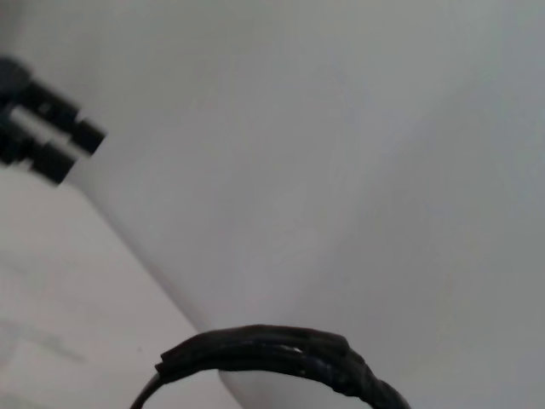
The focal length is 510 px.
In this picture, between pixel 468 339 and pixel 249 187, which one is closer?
pixel 468 339

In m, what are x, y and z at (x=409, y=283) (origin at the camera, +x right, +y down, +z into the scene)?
(0.115, 0.068, 0.454)

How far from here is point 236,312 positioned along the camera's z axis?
0.560m

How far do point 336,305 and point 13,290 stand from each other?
289mm

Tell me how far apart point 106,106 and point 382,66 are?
0.457m

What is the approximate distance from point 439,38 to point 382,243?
19.7 centimetres

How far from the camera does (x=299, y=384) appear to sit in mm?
497

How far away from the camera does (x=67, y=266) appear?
54.0 centimetres

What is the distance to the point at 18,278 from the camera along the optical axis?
47.3cm

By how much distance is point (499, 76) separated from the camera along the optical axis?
442 mm

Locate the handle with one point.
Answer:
(272,352)

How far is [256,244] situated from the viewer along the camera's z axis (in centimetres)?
56.3

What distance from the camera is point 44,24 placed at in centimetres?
96.4

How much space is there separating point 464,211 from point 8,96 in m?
0.346

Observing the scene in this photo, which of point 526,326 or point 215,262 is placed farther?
point 215,262

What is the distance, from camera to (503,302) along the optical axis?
1.332ft

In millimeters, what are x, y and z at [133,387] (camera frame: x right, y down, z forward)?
(-118, 147, 422)

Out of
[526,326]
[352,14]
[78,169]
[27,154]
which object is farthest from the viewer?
[78,169]
